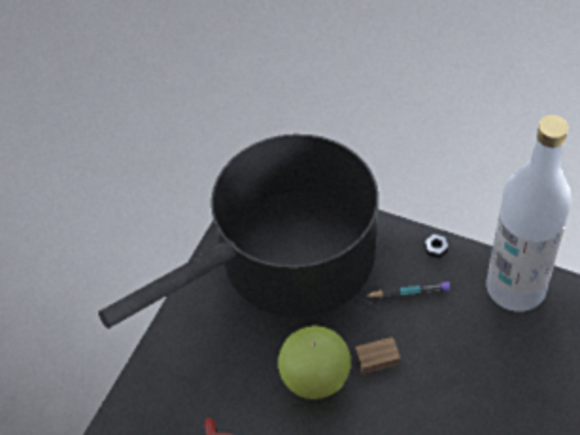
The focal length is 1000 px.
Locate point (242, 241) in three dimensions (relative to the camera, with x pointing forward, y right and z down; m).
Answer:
(1.299, -0.060, 0.030)

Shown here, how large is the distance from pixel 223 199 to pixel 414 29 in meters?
1.733

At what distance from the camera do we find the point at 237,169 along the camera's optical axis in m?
1.254

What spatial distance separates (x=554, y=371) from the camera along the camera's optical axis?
116.5cm

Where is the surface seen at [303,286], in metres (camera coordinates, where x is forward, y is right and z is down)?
(1.172, 0.016, 0.081)

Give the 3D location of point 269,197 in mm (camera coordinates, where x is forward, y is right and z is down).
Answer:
(1336, -27, -26)

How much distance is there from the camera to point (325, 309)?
1.227 metres

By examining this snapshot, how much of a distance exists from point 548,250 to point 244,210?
0.410 m

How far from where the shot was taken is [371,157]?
8.448ft

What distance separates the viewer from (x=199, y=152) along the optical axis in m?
2.617

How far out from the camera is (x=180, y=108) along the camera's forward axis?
8.894 feet

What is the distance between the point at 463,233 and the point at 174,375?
1.352 m

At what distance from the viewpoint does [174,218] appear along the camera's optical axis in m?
2.495

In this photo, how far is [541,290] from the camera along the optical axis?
1.191 m

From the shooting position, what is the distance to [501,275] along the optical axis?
1.176 meters
